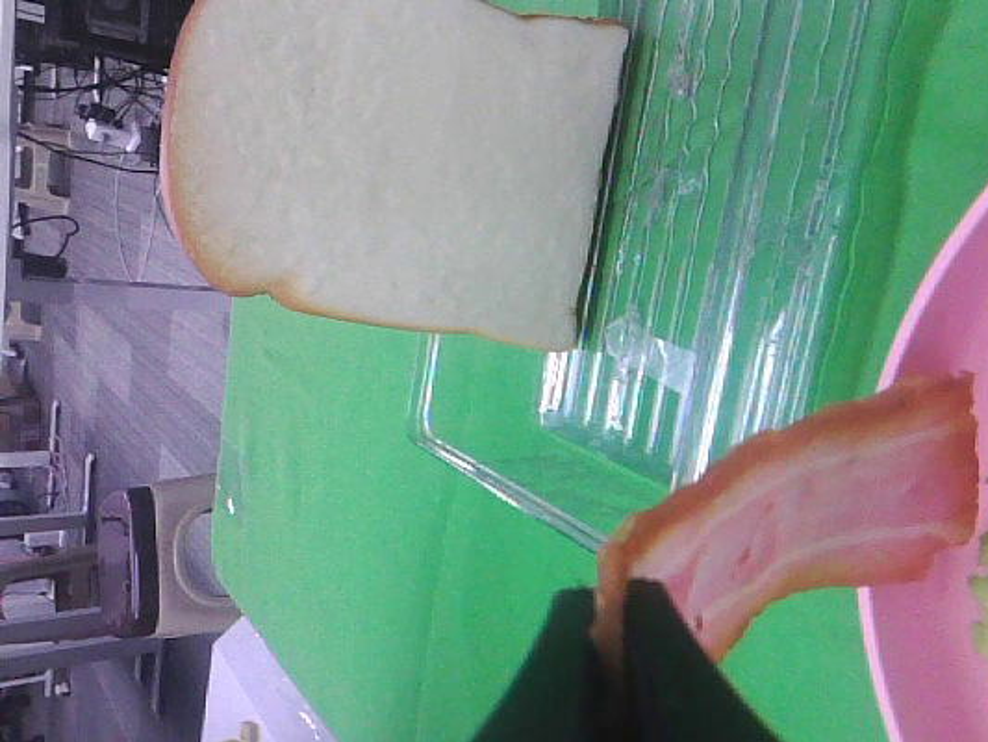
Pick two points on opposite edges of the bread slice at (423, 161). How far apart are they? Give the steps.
Physical size ≈ 12.9 cm
Endpoints: (166, 123), (597, 187)
Size in the image = √((597 − 166)² + (187 − 123)²) = 436 px
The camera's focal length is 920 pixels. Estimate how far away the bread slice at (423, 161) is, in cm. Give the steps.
Depth = focal length × physical size ÷ size in the image = 920 × 12.9 ÷ 436 = 27.2 cm
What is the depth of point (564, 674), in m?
0.093
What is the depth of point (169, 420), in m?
2.876
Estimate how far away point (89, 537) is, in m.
3.558
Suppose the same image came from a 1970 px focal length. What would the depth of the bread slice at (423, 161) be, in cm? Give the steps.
Depth = focal length × physical size ÷ size in the image = 1970 × 12.9 ÷ 436 = 58.3 cm
